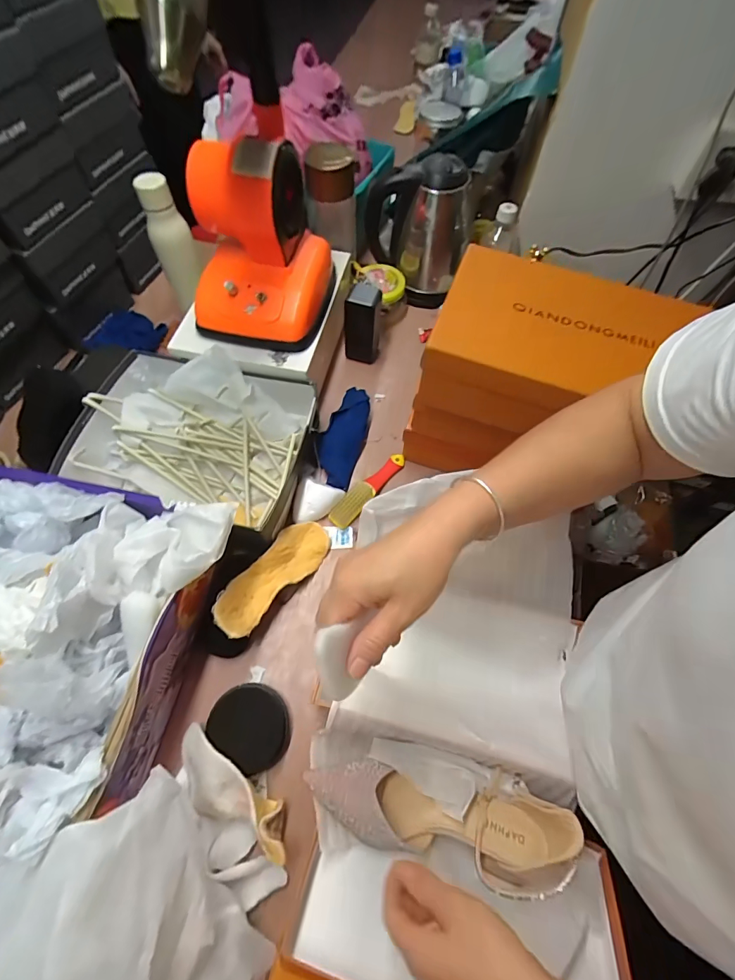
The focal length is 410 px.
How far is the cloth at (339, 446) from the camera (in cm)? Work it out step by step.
Opposite edges: (364, 390), (327, 484)
Real size: about 16.4 cm
Size in pixels = sqrt((364 - 327)^2 + (484 - 390)^2) = 101 px
Distance = focal length * real size / size in pixels = 410 * 16.4 / 101 = 66.6 cm
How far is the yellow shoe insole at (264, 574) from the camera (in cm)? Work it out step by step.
Opposite edges: (219, 629), (323, 527)
Real size: about 19.5 cm
Size in pixels = sqrt((323 - 219)^2 + (629 - 527)^2) = 146 px
Distance = focal length * real size / size in pixels = 410 * 19.5 / 146 = 54.8 cm
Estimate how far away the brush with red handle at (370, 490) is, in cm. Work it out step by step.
Opposite edges: (399, 454), (333, 526)
Real size: about 15.3 cm
Size in pixels = sqrt((399 - 333)^2 + (526 - 454)^2) = 98 px
Distance = focal length * real size / size in pixels = 410 * 15.3 / 98 = 64.0 cm
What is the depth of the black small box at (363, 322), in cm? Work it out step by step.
Opposite edges: (364, 280), (361, 363)
Real size: about 14.6 cm
Size in pixels = sqrt((364 - 361)^2 + (363 - 280)^2) = 83 px
Distance = focal length * real size / size in pixels = 410 * 14.6 / 83 = 72.1 cm
